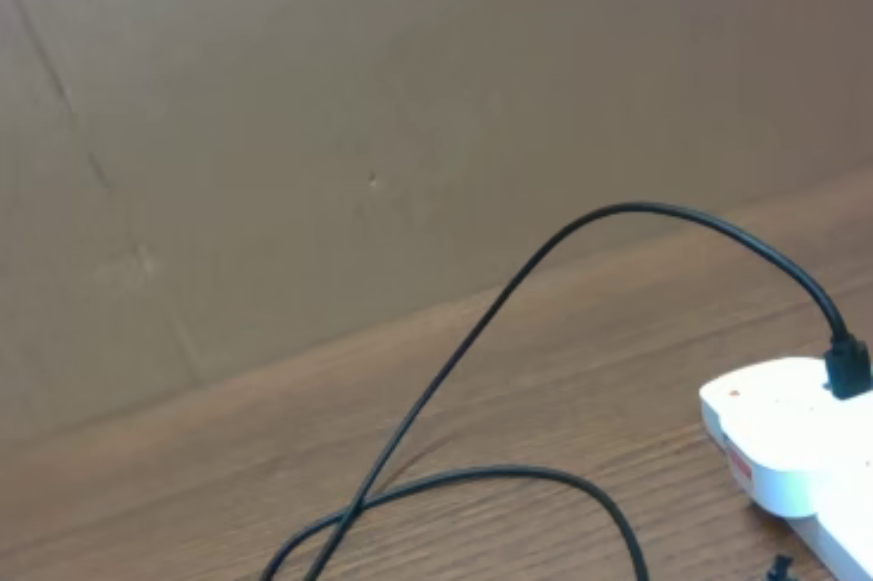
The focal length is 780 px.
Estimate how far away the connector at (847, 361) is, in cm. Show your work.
Real span ≈ 2.1 cm
Opposite edges: (844, 339), (853, 396)
Span in the image = sqrt((853 - 844)^2 + (396 - 339)^2) = 58 px
Depth = focal length * real span / span in the image = 780 * 2.1 / 58 = 28.2 cm
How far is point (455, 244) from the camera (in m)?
0.618
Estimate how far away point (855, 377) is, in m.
0.287
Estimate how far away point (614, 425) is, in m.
0.419
